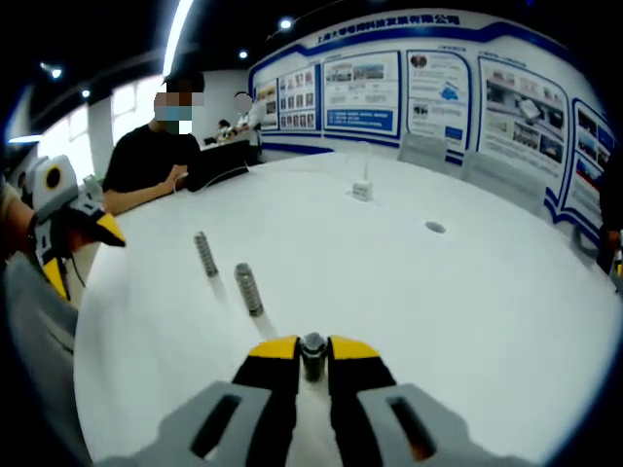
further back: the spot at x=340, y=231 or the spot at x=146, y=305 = spot at x=340, y=231
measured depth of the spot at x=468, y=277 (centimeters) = 21.2
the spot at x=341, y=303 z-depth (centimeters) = 19.5
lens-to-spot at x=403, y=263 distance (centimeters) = 24.5
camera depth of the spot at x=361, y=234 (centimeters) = 30.3
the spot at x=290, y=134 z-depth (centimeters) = 318.9
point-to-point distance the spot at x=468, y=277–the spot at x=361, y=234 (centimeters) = 17.1
